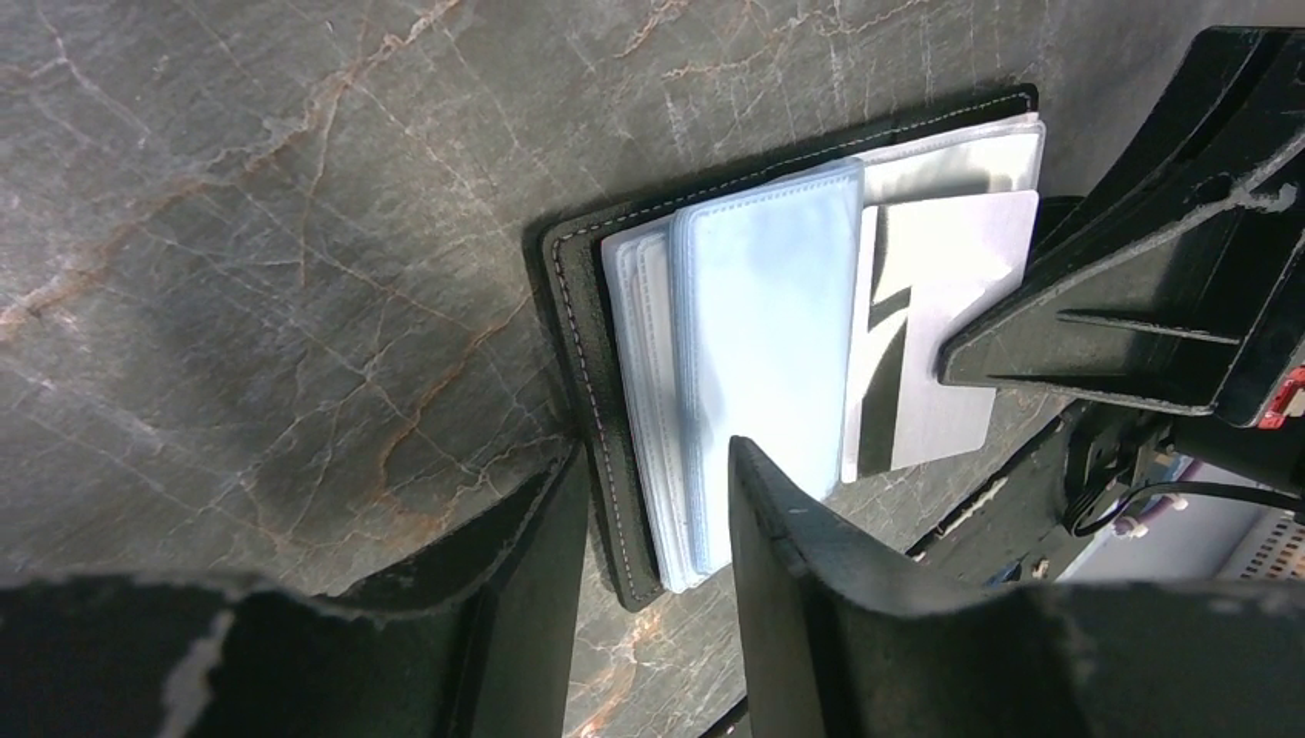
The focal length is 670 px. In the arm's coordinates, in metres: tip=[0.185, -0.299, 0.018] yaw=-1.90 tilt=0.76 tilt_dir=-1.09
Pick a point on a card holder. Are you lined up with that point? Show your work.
Card holder: at (573, 239)
Going straight down, the gripper lands at: (645, 447)
Error right in the image ≈ -0.016 m
Error up in the image ≈ 0.049 m
Image right, in the arm's axes = (cos(yaw), sin(yaw)) = (cos(-1.90), sin(-1.90)) = (-0.323, -0.946)
Image up, in the arm's axes = (-sin(yaw), cos(yaw)) = (0.946, -0.323)
Move = error right × image right + error up × image up = -0.016 × (-0.323, -0.946) + 0.049 × (0.946, -0.323) = (0.052, -0.001) m
New position = tip + move = (0.185, -0.299) + (0.052, -0.001) = (0.237, -0.300) m
Length of the move = √(0.052² + (-0.001)²) = 0.052 m
Lined up (within 0.02 m)? 0.052 ≥ 0.02, so no
